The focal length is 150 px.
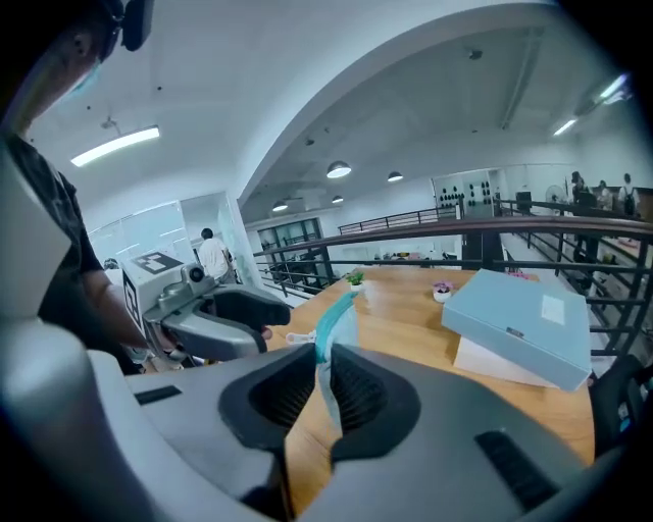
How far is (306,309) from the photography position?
2.261 ft

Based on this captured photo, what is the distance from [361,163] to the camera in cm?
511.8

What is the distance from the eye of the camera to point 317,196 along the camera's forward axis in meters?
5.562

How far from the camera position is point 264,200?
5100mm

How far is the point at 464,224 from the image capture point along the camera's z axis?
0.614m

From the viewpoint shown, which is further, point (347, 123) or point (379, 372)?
point (347, 123)

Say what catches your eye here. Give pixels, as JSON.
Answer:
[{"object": "zipper pouch", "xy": [334, 318]}]

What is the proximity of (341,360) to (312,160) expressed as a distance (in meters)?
5.451

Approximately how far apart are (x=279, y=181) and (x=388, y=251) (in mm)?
5420

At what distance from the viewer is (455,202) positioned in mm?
5000

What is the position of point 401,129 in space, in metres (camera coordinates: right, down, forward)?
(2.083, -3.761, 3.171)

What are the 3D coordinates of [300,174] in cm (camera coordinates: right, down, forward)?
(-92.5, -336.5, 513.9)

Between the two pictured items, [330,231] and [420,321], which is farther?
[330,231]

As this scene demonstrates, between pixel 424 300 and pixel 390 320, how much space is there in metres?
0.173

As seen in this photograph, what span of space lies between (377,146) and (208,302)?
573.5cm

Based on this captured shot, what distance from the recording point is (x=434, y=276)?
65.1 centimetres

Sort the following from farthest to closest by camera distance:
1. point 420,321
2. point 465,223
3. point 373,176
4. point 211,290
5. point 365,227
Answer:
point 365,227, point 373,176, point 465,223, point 420,321, point 211,290

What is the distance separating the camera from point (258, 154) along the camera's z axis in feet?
5.369
